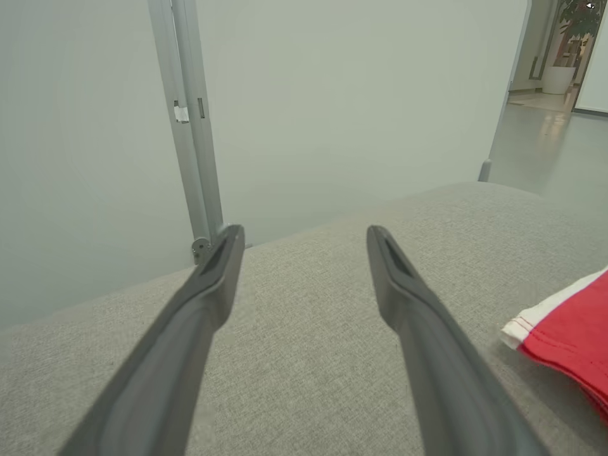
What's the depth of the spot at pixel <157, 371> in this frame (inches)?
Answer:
2.3
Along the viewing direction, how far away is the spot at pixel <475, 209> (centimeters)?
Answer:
44.6
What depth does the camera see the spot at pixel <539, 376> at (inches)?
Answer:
8.3
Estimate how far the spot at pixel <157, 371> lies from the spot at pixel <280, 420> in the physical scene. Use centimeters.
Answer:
15.2
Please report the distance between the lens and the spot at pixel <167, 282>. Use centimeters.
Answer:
32.1
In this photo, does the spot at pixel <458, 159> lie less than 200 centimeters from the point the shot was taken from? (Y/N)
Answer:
Y
